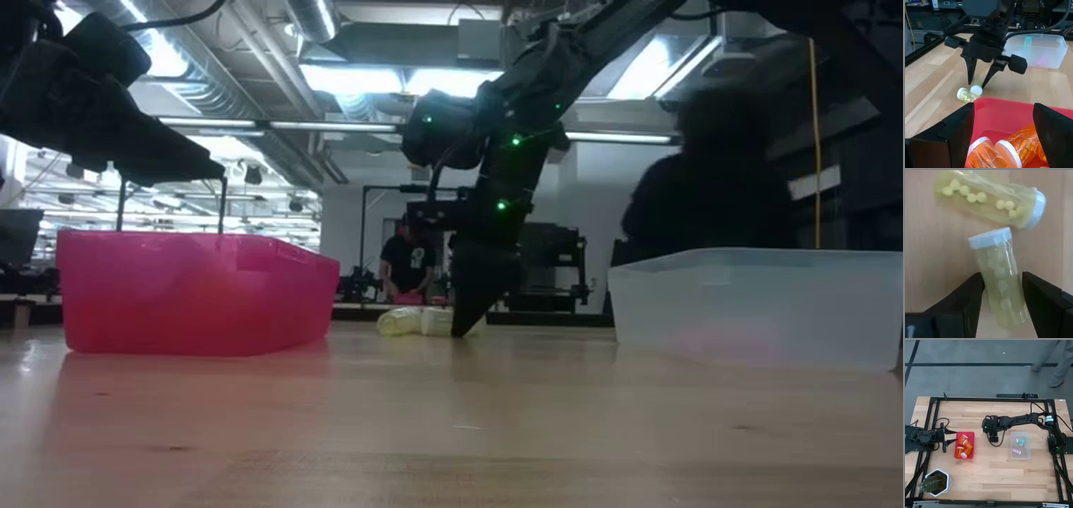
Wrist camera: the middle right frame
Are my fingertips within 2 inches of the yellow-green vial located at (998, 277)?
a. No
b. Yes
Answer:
b
